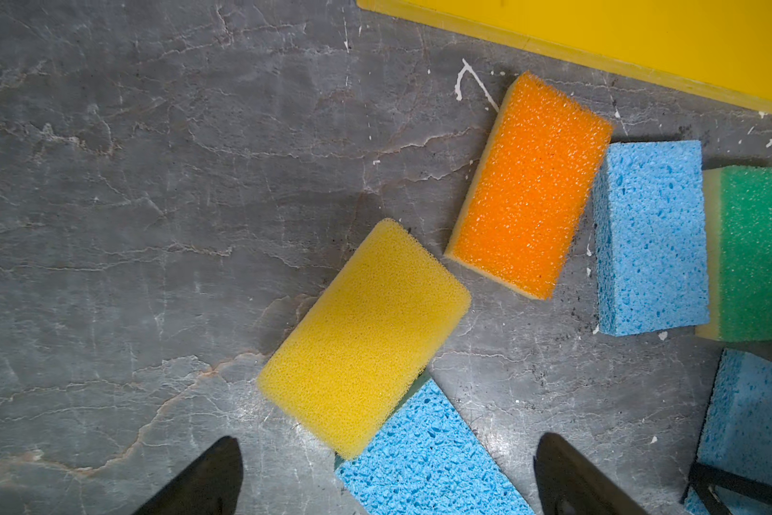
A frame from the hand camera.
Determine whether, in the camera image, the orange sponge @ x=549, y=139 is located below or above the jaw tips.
Above.
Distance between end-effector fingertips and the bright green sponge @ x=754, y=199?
11.9 in.
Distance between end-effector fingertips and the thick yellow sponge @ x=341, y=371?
3.4 in.
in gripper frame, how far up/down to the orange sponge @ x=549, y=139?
Up: 2.7 in.
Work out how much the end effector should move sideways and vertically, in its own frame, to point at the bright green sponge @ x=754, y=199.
Right: 10.1 in; up: 1.2 in.
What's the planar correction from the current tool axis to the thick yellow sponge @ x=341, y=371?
Left: 1.0 in; down: 1.4 in.
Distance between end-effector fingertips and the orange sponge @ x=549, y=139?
7.6 in.
